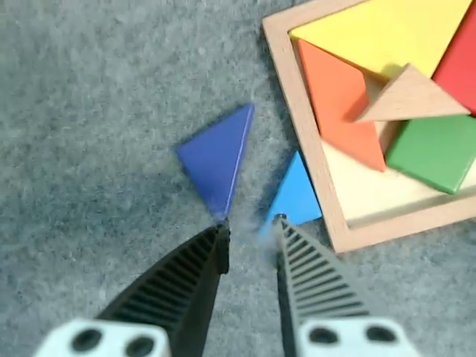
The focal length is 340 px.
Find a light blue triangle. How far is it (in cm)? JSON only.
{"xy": [295, 199], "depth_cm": 16.5}
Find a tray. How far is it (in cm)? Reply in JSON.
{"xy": [401, 221], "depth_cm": 16.0}
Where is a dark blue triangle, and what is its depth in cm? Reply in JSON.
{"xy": [216, 160], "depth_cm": 17.0}
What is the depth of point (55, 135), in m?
0.191
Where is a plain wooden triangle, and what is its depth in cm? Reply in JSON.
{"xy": [413, 96], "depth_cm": 14.8}
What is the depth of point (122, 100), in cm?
18.5
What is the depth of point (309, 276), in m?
0.094
